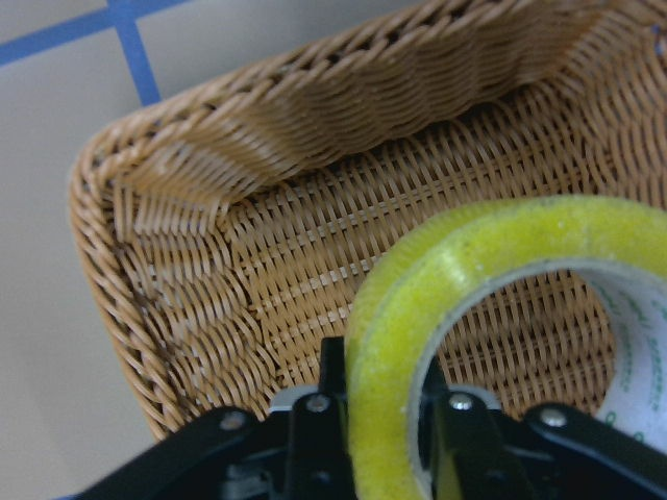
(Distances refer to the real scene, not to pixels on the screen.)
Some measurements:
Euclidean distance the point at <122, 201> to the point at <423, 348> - 132 mm.
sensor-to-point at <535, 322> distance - 232 mm.
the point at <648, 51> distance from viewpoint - 177 mm.
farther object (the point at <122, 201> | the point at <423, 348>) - The point at <122, 201>.
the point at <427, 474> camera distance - 126 mm.
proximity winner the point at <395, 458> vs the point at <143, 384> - The point at <395, 458>.
